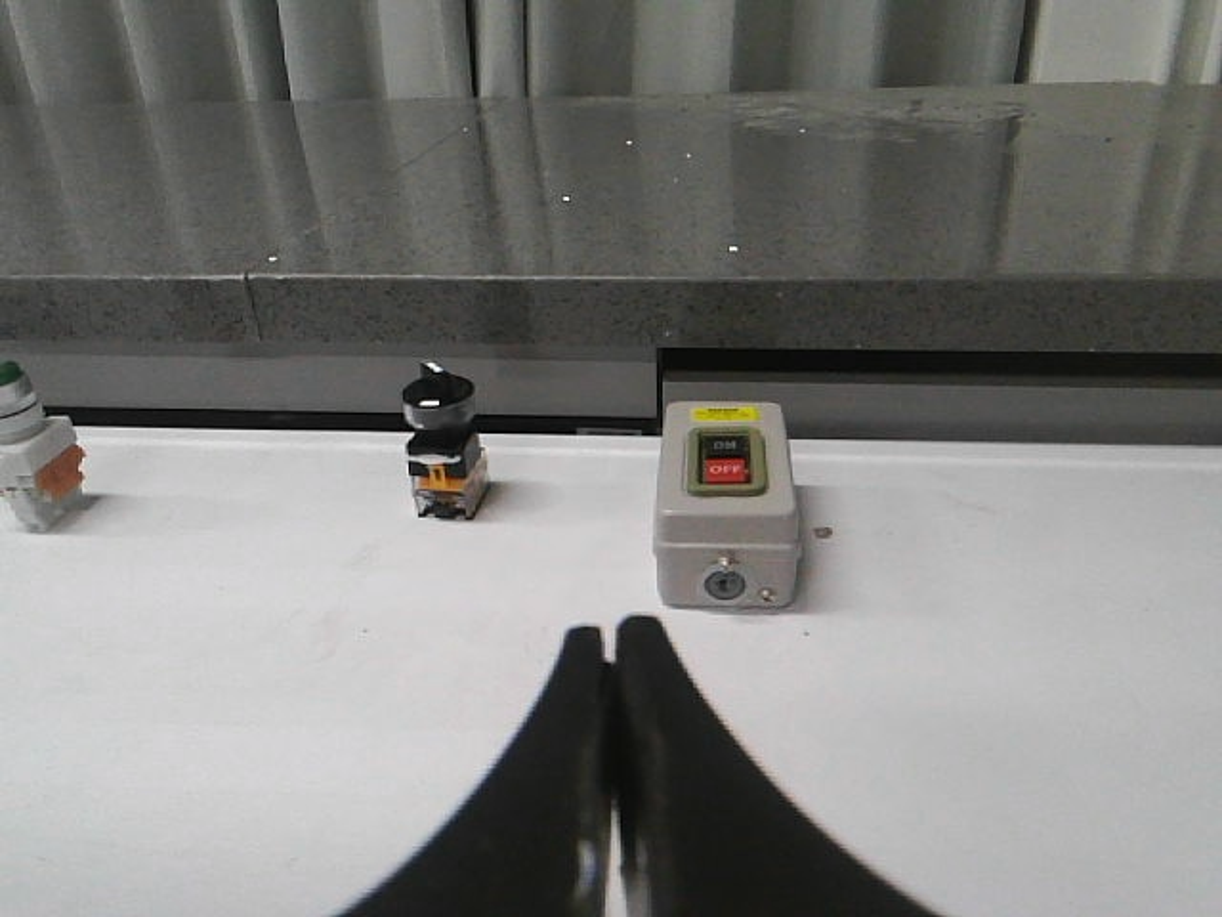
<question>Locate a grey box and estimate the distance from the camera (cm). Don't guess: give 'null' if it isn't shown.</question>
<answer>(726, 501), 38.1 cm</answer>
